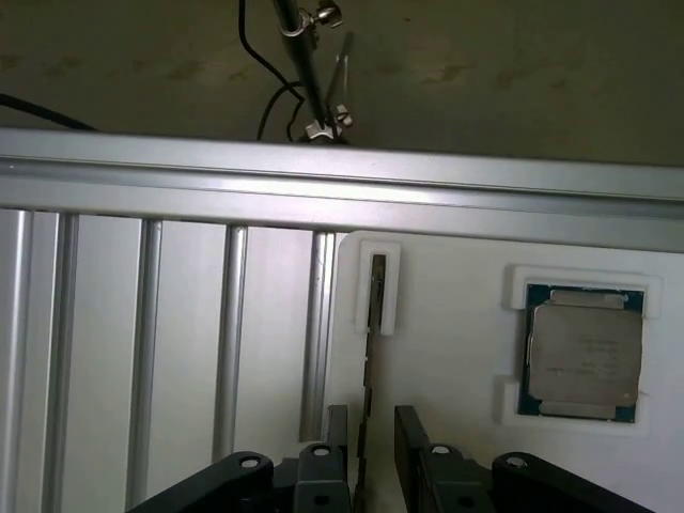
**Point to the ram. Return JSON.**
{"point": [372, 320]}

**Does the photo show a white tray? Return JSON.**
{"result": true}

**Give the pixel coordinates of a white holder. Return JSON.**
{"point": [390, 291]}

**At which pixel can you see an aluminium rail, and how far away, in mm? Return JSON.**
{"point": [342, 181], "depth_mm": 189}

